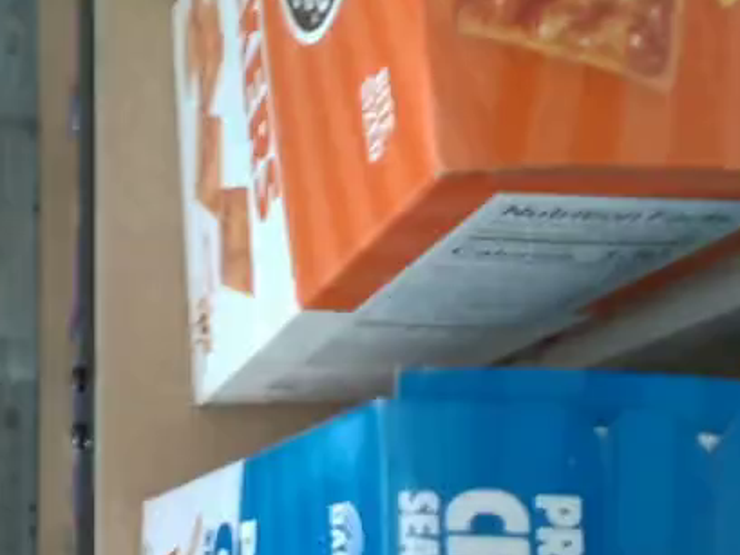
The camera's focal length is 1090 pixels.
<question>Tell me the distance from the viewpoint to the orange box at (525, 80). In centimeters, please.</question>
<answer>It's roughly 15.9 centimeters from the lens.</answer>
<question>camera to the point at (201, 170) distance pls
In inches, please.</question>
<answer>I'd say 12.5 inches.</answer>
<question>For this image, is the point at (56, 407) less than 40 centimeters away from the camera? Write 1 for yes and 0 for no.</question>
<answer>0</answer>
